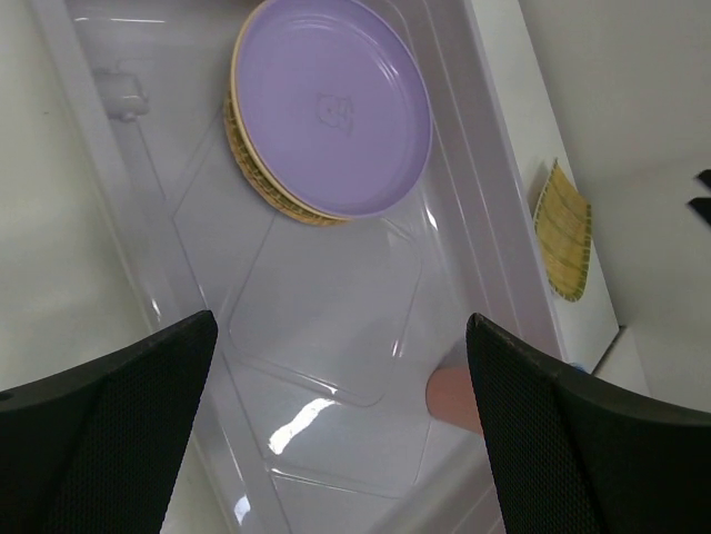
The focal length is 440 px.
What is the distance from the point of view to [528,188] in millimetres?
691

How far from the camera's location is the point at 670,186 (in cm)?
72.1

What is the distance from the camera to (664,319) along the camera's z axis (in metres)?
0.820

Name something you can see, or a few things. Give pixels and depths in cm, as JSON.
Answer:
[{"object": "lavender plate", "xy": [331, 105], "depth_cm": 39.6}, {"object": "woven plate", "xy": [564, 229], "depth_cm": 73.1}]

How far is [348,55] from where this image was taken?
0.401 m

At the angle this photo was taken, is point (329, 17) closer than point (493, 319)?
Yes

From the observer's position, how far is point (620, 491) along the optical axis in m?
0.062

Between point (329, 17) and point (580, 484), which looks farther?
point (329, 17)

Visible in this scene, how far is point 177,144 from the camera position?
351 mm

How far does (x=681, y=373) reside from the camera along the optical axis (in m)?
0.840

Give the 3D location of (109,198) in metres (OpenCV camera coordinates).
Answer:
(-0.125, -0.037, 0.219)

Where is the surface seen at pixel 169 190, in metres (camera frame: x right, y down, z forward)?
(-0.147, -0.063, 0.343)

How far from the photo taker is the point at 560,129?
798mm

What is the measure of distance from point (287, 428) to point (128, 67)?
1.054ft

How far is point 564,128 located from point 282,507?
2.523 feet

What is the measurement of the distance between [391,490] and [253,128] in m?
0.375

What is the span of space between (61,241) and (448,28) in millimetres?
412

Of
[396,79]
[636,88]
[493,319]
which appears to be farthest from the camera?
[636,88]
